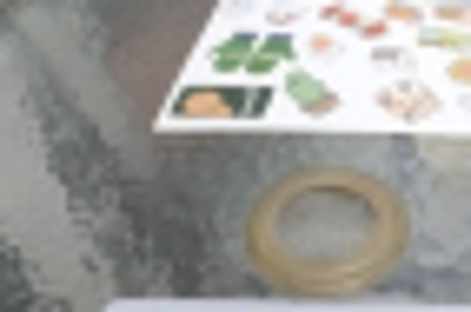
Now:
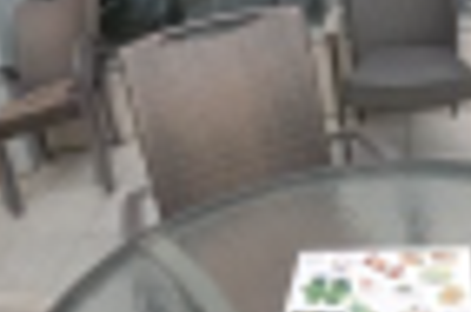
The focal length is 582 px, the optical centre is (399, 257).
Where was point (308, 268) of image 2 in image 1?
[227, 22]
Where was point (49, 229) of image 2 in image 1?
out of view
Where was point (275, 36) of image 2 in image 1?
out of view
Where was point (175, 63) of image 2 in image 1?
out of view
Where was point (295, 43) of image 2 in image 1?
out of view
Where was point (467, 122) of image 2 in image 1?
out of view
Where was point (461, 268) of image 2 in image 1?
out of view
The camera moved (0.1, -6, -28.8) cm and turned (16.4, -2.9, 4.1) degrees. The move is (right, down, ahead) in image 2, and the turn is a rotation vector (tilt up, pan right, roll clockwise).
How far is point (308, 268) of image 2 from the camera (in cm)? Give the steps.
In image 1: (227, 22)
Lens distortion: too large to triangulate
Depth by eye ≈ 72.1 cm
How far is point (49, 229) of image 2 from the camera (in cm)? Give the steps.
In image 1: out of view, so can't triangulate
Depth by eye ≈ 235.3 cm
